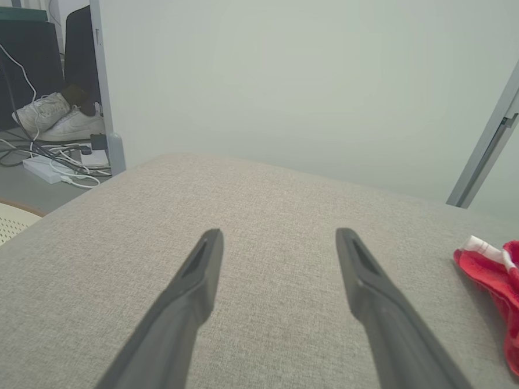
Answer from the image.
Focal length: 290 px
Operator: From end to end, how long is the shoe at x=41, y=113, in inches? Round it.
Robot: 9in
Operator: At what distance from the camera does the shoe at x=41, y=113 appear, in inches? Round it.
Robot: 49in
